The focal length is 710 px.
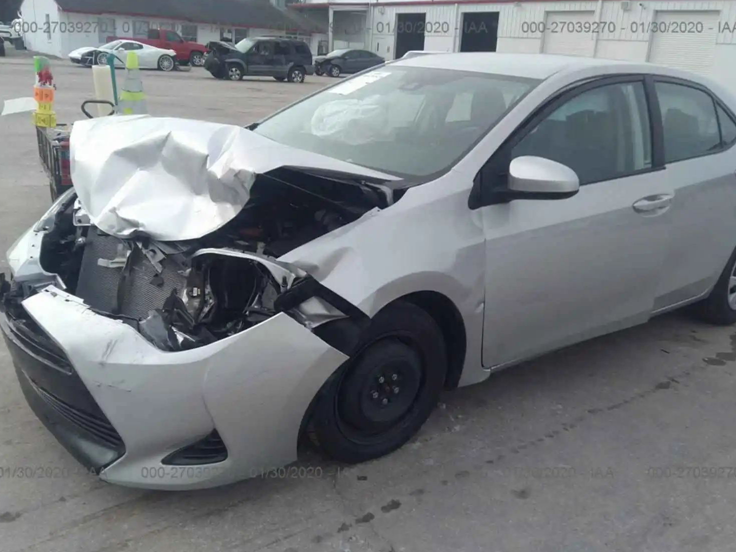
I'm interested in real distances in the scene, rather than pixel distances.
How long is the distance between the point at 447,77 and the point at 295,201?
1.34 m

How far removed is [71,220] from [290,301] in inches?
65.1

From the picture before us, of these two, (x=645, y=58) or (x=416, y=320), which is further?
(x=645, y=58)

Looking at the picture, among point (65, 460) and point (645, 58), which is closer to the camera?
point (65, 460)

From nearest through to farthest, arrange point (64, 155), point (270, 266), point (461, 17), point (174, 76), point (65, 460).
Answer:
point (270, 266) < point (65, 460) < point (64, 155) < point (174, 76) < point (461, 17)

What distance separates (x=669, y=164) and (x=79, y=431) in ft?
10.6

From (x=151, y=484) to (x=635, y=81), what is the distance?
315cm

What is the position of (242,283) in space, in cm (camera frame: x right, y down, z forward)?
(-47, 3, 267)

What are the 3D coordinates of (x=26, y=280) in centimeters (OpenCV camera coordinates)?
(-145, 2, 307)

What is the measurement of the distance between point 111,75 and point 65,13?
41.6 meters

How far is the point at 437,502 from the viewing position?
2.84 metres

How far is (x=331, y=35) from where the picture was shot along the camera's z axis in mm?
51739

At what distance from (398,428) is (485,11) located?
38204 mm

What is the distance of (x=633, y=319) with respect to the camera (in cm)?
392

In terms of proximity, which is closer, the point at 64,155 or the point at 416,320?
the point at 416,320

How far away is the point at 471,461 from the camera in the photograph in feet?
10.3

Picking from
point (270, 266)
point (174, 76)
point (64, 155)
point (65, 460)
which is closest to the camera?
point (270, 266)

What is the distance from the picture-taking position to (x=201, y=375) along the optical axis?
2.43m

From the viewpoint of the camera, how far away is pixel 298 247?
2.70 meters

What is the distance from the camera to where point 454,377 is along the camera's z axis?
10.6 feet

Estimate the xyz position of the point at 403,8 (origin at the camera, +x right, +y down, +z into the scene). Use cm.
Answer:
(217, -1618, 4345)

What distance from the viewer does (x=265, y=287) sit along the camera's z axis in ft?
8.80

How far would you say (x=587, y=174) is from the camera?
352 centimetres
